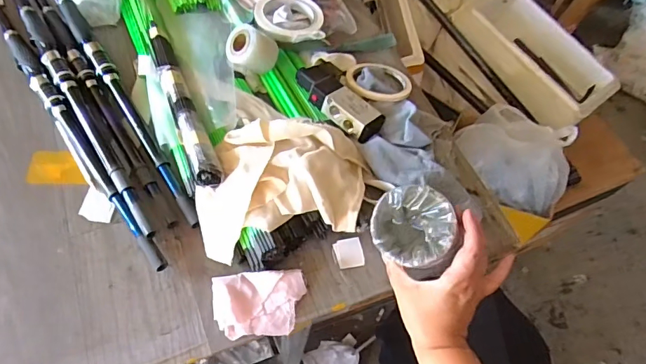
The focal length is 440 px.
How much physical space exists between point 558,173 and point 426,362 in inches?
21.43

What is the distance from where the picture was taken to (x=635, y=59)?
1788mm

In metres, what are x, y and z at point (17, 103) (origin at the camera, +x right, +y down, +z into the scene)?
(-0.427, -0.110, 0.588)

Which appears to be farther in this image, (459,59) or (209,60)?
(459,59)

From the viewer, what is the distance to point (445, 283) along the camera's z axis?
0.436m

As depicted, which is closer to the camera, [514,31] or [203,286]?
[203,286]

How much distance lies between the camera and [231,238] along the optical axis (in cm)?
49.0

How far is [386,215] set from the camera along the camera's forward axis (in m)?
0.471

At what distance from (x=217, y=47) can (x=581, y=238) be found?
1.343 metres

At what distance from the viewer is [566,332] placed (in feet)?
4.326

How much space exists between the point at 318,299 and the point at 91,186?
311mm

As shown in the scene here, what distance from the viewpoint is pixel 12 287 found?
18.23 inches

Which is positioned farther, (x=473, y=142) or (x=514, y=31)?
(x=514, y=31)

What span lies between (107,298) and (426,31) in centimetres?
93.3

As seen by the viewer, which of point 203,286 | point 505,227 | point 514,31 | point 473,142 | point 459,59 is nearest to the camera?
point 203,286

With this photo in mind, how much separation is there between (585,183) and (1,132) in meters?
1.199

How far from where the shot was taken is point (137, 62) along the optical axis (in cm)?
62.9

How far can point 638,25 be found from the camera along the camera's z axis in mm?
1774

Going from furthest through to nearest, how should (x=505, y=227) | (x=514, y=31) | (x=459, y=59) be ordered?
(x=514, y=31)
(x=459, y=59)
(x=505, y=227)

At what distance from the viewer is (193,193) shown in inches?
20.38

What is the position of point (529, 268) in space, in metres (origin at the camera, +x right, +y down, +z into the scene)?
(0.613, 0.259, 1.372)

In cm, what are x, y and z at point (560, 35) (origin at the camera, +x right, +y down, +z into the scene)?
(56.7, -35.1, 113.6)

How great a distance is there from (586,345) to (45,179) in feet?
4.666
